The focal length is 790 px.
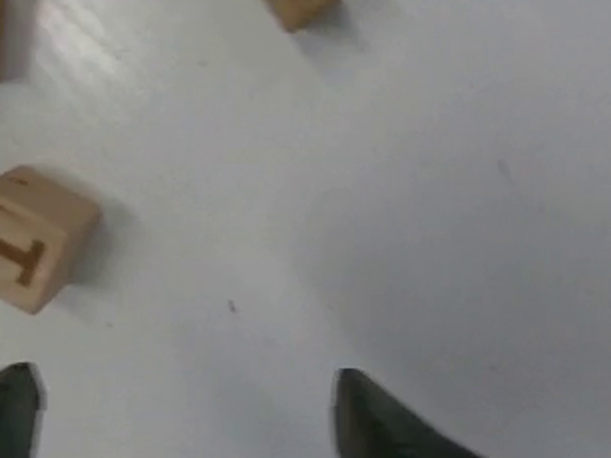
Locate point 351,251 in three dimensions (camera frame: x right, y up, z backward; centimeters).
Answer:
(1.3, -0.7, -23.9)

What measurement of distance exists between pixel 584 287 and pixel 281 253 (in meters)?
0.09

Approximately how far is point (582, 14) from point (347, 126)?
0.07 metres

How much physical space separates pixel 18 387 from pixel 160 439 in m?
0.13

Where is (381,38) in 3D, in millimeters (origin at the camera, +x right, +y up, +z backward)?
(20, 52, -222)

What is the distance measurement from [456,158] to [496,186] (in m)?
0.01

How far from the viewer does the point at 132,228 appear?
242 millimetres

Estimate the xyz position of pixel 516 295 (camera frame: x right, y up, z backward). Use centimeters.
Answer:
(6.2, -2.0, -23.9)

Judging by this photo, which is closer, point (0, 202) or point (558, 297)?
point (0, 202)

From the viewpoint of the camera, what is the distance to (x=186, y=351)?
0.827ft

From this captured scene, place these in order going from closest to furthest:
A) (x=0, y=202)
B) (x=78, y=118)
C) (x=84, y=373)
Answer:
1. (x=0, y=202)
2. (x=78, y=118)
3. (x=84, y=373)

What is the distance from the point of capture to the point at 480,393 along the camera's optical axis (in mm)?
248

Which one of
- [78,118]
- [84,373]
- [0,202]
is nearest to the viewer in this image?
[0,202]

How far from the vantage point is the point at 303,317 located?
0.807 feet

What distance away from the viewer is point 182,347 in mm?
252

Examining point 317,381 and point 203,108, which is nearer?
point 203,108

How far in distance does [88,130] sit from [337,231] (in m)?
0.08

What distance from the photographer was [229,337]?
0.25 meters

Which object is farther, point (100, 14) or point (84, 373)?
point (84, 373)

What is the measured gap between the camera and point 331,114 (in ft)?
0.75

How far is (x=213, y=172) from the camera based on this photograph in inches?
9.26

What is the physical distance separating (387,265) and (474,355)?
0.04 meters

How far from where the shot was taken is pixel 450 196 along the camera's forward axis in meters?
0.23
